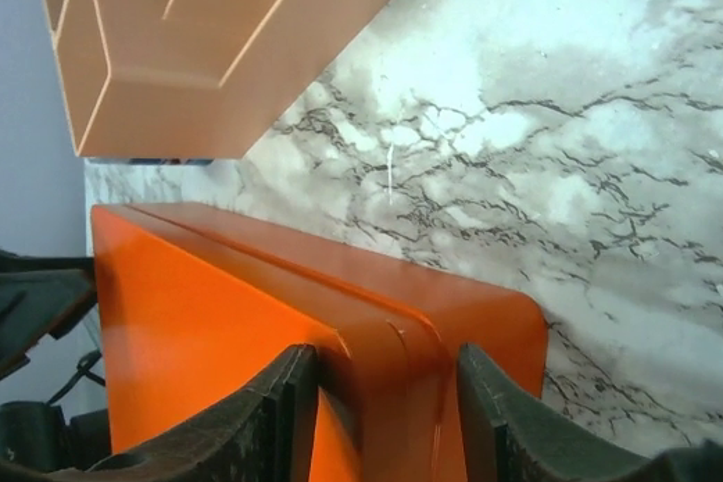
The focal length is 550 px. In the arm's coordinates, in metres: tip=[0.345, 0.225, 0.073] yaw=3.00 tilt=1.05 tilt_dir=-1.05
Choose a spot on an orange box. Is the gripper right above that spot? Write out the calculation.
Orange box: at (208, 291)
Where the gripper would land: (524, 324)
Offset right in the image ≈ -0.084 m
Offset up in the image ≈ 0.012 m
Image right, in the arm's axes = (cos(yaw), sin(yaw)) = (cos(3.00), sin(3.00)) = (-0.990, 0.141)
Image up, in the arm's axes = (-sin(yaw), cos(yaw)) = (-0.141, -0.990)
Move = offset right × image right + offset up × image up = -0.084 × (-0.990, 0.141) + 0.012 × (-0.141, -0.990) = (0.081, -0.024) m
New position = tip + move = (0.345, 0.225) + (0.081, -0.024) = (0.426, 0.201) m
Distance to move = √(0.081² + (-0.024)²) = 0.084 m
Lined up (within 0.02 m)? 0.084 ≥ 0.02, so no
